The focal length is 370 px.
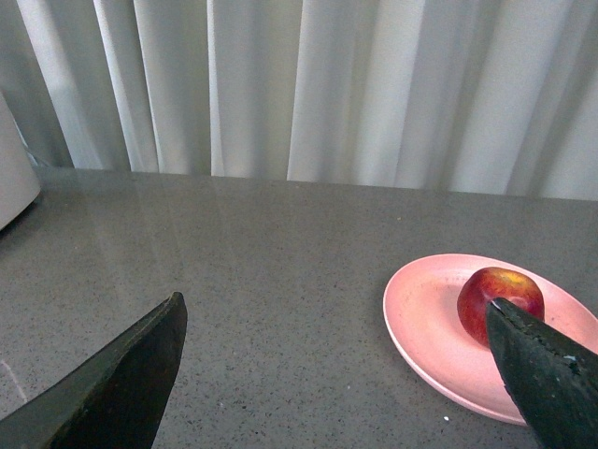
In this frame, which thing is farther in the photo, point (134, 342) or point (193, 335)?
point (193, 335)

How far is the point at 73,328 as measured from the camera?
0.407 m

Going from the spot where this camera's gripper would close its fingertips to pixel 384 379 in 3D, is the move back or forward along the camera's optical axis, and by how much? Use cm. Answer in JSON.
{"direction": "forward", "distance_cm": 25.2}

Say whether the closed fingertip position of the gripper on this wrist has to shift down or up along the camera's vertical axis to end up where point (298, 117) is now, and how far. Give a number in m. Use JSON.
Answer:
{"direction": "up", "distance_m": 0.218}

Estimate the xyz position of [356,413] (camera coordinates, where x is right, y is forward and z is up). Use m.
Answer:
(0.051, 0.323, -0.160)

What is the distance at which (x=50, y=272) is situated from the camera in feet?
1.611

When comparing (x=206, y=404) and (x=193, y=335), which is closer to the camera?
(x=206, y=404)

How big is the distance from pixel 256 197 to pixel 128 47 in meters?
0.333

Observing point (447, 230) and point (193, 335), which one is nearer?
point (193, 335)

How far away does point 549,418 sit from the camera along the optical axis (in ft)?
0.254

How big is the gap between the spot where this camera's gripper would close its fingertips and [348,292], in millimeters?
364

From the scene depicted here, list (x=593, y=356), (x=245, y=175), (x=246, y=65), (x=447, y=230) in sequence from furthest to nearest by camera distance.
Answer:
(x=245, y=175)
(x=246, y=65)
(x=447, y=230)
(x=593, y=356)

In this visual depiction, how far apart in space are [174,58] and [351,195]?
1.277 feet

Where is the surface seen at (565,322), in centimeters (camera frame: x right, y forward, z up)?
(29.3, 40.4, -10.1)

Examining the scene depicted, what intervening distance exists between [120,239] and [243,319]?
0.262 meters

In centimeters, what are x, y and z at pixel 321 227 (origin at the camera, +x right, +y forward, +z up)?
(3.7, 58.7, 0.3)

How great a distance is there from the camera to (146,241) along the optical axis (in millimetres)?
552

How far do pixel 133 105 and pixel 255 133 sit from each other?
228mm

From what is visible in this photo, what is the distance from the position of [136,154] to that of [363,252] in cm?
50.1

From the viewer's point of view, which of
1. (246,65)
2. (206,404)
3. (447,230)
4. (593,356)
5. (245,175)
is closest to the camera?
(593,356)

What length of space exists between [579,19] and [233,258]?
2.020ft

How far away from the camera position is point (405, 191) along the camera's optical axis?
2.292ft

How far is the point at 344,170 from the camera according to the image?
734 millimetres

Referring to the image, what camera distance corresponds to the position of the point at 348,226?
58.8 centimetres

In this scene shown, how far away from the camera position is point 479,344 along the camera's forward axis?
384 millimetres

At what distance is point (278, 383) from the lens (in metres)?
0.348

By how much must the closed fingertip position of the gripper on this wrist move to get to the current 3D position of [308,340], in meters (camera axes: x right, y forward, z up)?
(0.002, 0.291, -0.095)
